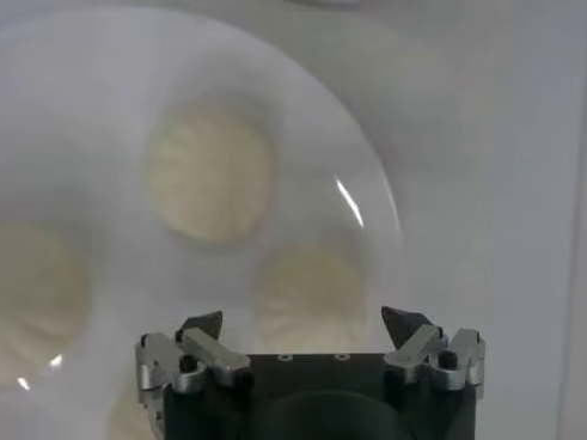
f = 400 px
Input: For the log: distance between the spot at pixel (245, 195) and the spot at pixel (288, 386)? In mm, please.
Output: 144
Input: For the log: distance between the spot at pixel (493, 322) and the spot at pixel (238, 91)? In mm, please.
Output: 279
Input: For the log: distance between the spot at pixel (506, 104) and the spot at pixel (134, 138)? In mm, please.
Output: 305
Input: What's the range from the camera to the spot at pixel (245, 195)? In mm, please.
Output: 262
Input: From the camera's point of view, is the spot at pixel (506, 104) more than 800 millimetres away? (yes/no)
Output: no
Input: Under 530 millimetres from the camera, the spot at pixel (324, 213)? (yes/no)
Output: yes
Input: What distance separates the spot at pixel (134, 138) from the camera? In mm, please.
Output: 238
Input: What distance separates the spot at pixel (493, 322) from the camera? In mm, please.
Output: 337
